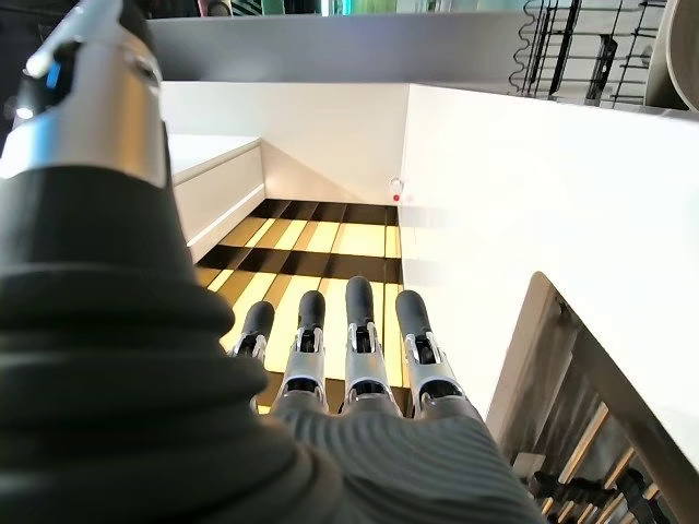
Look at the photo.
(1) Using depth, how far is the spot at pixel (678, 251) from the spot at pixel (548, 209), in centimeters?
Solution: 10.6 centimeters
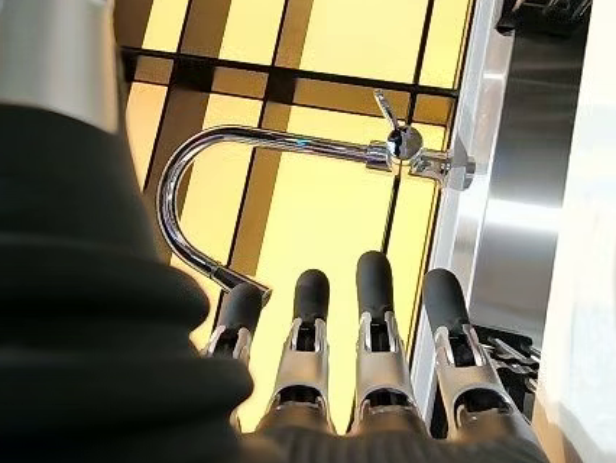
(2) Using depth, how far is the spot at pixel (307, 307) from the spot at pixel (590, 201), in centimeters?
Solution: 7.8 centimeters
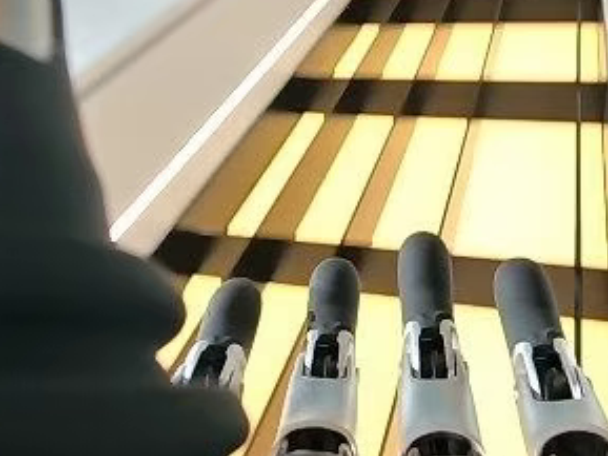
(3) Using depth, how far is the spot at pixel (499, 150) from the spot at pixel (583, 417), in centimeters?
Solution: 119.8 centimeters
